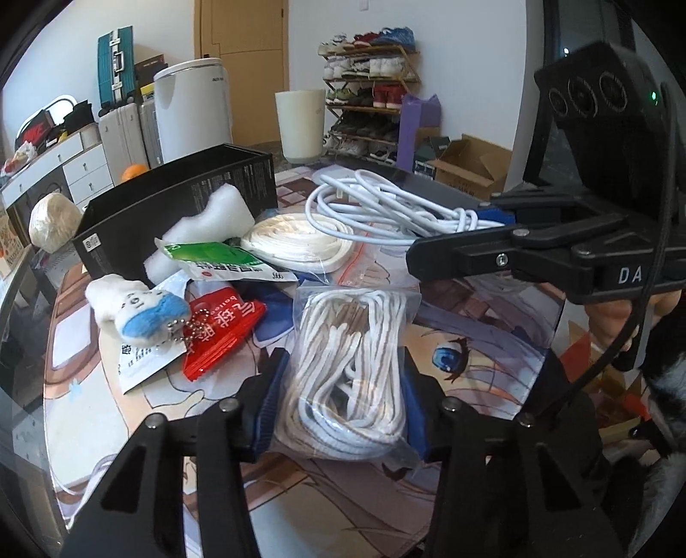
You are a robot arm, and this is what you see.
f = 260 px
sensor-to-small plush keychain at pixel (132, 309) distance: 9.2cm
depth margin the green packet at pixel (222, 262) over the red packet at pixel (222, 335): 2.3cm
camera distance the shoe rack at pixel (368, 95) minus the zip bag at pixel (295, 245): 122.6cm
the white appliance at pixel (192, 107) depth (from camera): 30.8cm
camera depth of the white bin at pixel (299, 125): 36.3cm
distance camera to the point at (319, 128): 38.4cm
the point at (462, 153) z distance from camera: 122.4cm
